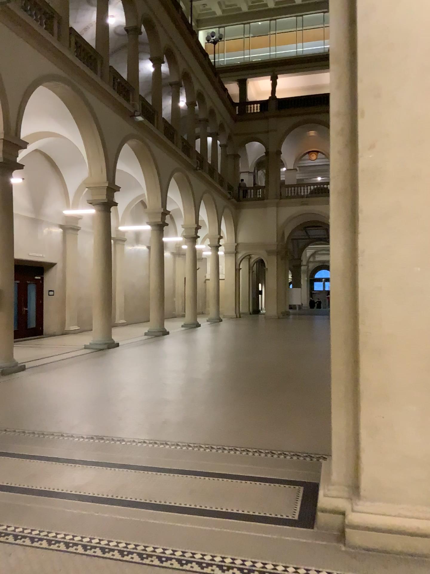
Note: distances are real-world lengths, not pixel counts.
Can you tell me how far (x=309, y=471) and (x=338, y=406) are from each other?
1259mm

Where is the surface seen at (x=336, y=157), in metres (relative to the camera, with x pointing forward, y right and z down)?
(3.25, 0.83, -0.84)

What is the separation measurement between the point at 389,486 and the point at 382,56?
273 cm

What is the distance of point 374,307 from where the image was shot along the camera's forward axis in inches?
121

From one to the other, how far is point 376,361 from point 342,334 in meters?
0.29

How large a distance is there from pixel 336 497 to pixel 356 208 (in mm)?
1915

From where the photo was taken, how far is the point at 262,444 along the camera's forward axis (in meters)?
4.80

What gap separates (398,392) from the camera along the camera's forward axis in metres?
2.97

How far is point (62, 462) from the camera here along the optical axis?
4.39 m

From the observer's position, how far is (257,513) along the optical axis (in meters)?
3.39

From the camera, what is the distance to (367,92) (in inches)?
121

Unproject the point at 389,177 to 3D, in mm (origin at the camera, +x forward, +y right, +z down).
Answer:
(3010, 1110, -654)

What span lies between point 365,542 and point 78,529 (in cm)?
186

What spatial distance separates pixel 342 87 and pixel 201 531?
10.3 ft

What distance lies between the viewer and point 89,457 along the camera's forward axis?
4512mm

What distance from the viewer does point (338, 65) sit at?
329 cm

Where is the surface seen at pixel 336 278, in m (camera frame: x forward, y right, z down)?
(3.29, 0.84, -0.02)

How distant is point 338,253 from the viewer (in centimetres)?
327
